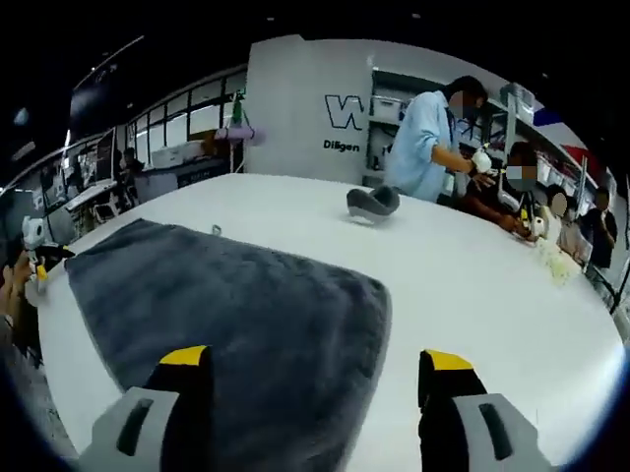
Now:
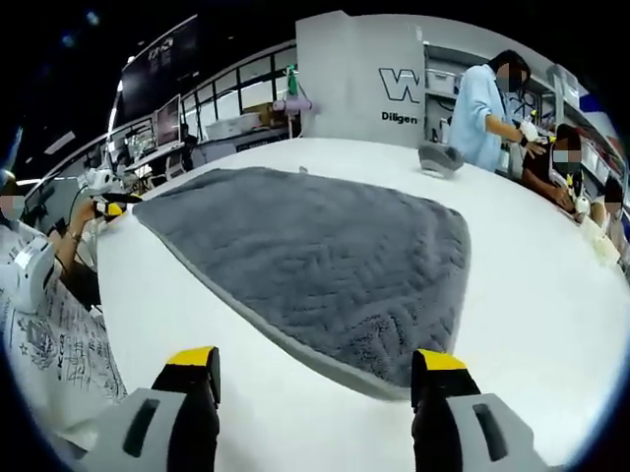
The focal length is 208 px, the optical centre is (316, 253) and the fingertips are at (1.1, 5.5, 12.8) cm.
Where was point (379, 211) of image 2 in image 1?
[281, 296]
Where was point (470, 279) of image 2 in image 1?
[381, 379]
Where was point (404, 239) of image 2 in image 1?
[301, 341]
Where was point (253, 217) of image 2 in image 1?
[156, 301]
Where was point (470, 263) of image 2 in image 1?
[384, 354]
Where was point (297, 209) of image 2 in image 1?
[196, 292]
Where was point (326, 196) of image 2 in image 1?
[227, 272]
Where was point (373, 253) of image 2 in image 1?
[260, 367]
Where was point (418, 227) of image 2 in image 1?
[321, 322]
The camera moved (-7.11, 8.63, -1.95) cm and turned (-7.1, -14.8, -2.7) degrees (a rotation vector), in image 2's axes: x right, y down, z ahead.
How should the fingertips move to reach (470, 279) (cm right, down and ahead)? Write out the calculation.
Match in image 1: (381, 379)
Lens distortion: too large to triangulate
Estimated depth ~ 18.4 cm
Right of the camera ~ 17.1 cm
Down from the camera ~ 3.0 cm
Offset = (right, down, depth) - fingertips = (17.1, 3.0, 18.4) - (1.1, 5.5, 12.8) = (16.0, -2.5, 5.6) cm
Between the fingers? no
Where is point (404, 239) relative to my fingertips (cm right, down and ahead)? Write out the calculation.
Match in image 1: (301, 341)
Lens distortion: too large to triangulate
Estimated depth ~ 23.3 cm
Right of the camera ~ 10.5 cm
Down from the camera ~ -1.6 cm
Offset = (right, down, depth) - fingertips = (10.5, -1.6, 23.3) - (1.1, 5.5, 12.8) = (9.4, -7.1, 10.5) cm
Between the fingers? no
